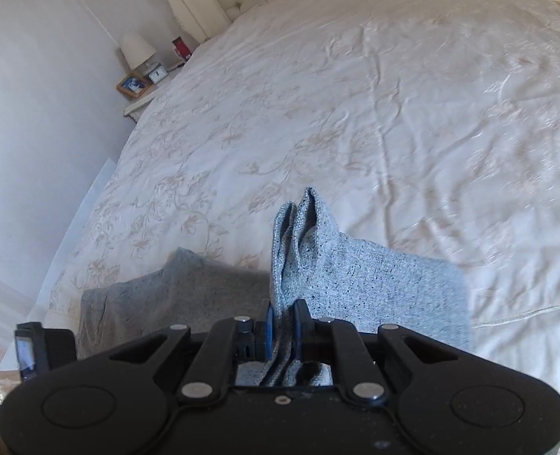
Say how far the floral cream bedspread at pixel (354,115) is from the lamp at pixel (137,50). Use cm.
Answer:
184.2 centimetres
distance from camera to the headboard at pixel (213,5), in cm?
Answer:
139.1 centimetres
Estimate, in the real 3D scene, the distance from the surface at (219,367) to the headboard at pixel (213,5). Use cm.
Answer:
197.7 centimetres
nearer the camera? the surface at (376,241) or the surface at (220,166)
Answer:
The surface at (376,241)
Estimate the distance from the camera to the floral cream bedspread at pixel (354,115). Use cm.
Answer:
50.6 centimetres
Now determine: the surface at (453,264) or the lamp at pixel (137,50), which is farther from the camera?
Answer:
The lamp at pixel (137,50)
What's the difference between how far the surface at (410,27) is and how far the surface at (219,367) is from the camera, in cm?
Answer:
59.8 centimetres
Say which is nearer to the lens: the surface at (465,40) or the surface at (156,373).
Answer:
The surface at (156,373)
